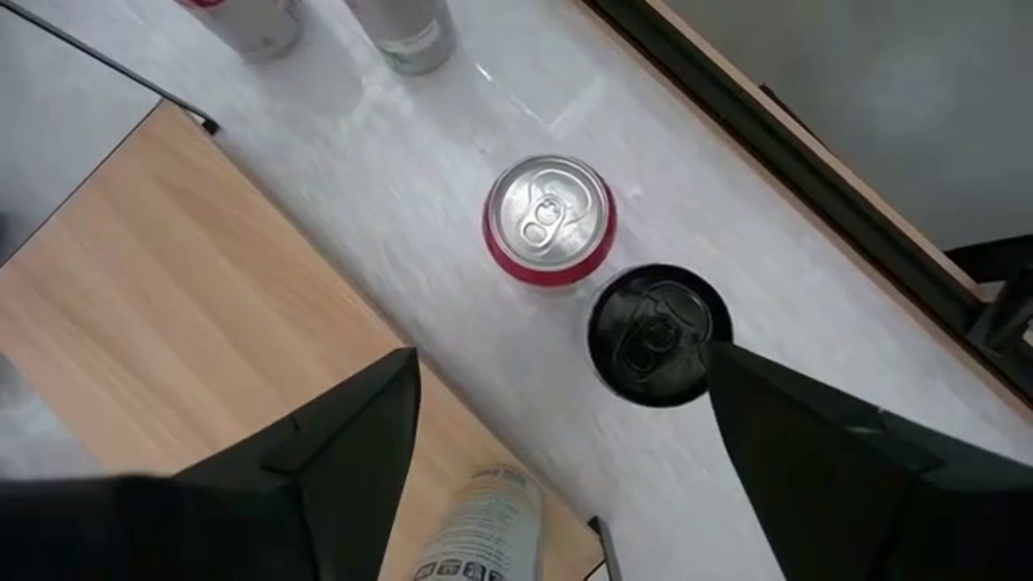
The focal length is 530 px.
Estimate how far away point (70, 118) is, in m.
0.398
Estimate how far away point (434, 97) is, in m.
0.376
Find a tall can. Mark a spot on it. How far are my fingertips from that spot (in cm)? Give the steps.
Where the fingertips would meet: at (569, 379), depth ≈ 10.9 cm
Tall can: at (407, 25), depth ≈ 32.0 cm
Ahead = object depth - fingertip depth = 32.0 - 10.9 = 21.1 cm
Right of the fingertips ≈ -7.8 cm
Down from the fingertips ≈ -18.1 cm
Straight-line distance = √(ahead² + right² + down²) = √(21.1² + (-7.8)² + (-18.1)²) = 28.9 cm
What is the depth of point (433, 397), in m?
0.317
